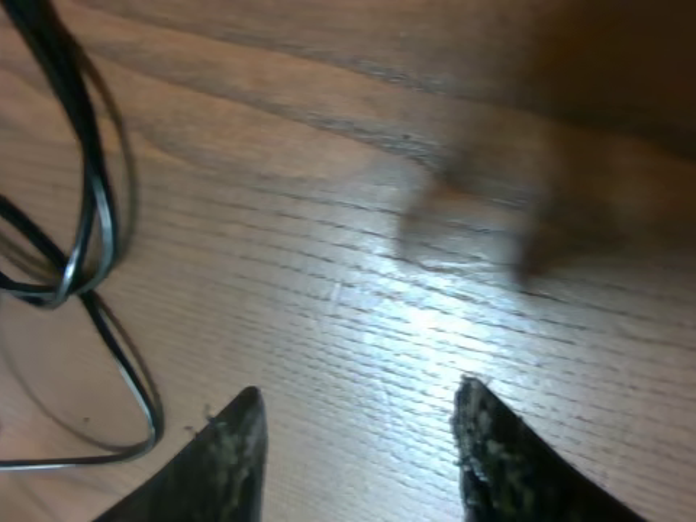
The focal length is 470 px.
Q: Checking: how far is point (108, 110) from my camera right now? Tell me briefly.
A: Around 14 centimeters.
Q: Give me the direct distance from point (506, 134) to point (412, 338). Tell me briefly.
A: Best guess: 6 centimeters.
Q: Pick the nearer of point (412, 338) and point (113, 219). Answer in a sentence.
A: Point (412, 338) is the nearer one.
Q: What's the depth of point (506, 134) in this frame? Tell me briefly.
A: 10 centimeters or so.
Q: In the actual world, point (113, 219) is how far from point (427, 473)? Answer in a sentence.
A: It comes to 13 centimeters.
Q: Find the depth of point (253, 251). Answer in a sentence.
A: That's 14 centimeters.
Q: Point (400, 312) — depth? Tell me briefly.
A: Roughly 12 centimeters from the viewpoint.
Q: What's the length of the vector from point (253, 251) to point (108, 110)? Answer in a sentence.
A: I'd say 6 centimeters.
